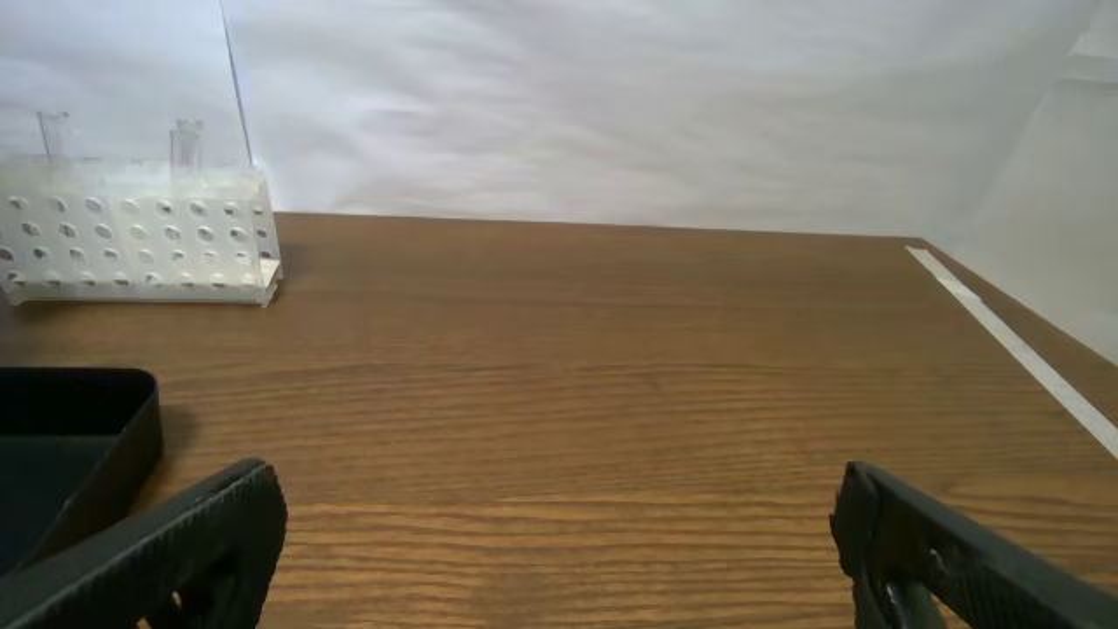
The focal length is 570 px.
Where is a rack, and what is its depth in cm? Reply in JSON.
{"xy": [142, 245], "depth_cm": 41.6}
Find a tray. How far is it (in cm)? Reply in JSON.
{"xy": [79, 435], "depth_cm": 31.7}
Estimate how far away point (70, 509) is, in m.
0.23
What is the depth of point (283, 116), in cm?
55.0
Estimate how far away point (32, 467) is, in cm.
29.8
